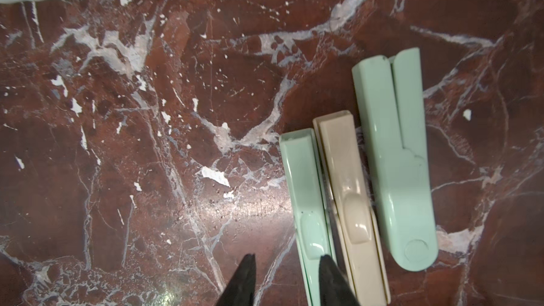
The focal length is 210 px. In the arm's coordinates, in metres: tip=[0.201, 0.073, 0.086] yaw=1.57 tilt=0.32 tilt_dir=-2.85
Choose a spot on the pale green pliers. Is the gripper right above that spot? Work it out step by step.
Pale green pliers: pixel (308, 199)
Spot straight below the gripper: (293, 212)
Error right in the picture: about 0.011 m
Error up in the picture: about 0.010 m
Picture right, in the arm's axes = (cos(yaw), sin(yaw)) = (cos(1.57), sin(1.57)) = (0.001, 1.000)
Picture up, in the arm's axes = (-sin(yaw), cos(yaw)) = (-1.000, 0.001)
Move = error right * picture right + error up * picture up = 0.011 * (0.001, 1.000) + 0.010 * (-1.000, 0.001) = (-0.010, 0.011) m
New position = tip + move = (0.201, 0.073) + (-0.010, 0.011) = (0.191, 0.084) m
Distance to move = sqrt((-0.010)^2 + 0.011^2) = 0.015 m
Lined up (within 0.02 m)? 0.015 < 0.02, so yes
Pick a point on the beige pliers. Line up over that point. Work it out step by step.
Beige pliers: pixel (350, 199)
Spot straight below the gripper: (293, 212)
Error right in the picture: about 0.039 m
Error up in the picture: about 0.011 m
Picture right, in the arm's axes = (cos(yaw), sin(yaw)) = (cos(1.57), sin(1.57)) = (0.001, 1.000)
Picture up, in the arm's axes = (-sin(yaw), cos(yaw)) = (-1.000, 0.001)
Move = error right * picture right + error up * picture up = 0.039 * (0.001, 1.000) + 0.011 * (-1.000, 0.001) = (-0.011, 0.039) m
New position = tip + move = (0.201, 0.073) + (-0.011, 0.039) = (0.190, 0.112) m
Distance to move = sqrt((-0.011)^2 + 0.039^2) = 0.041 m
Lined up already (within 0.02 m)? 0.041 >= 0.02, so no
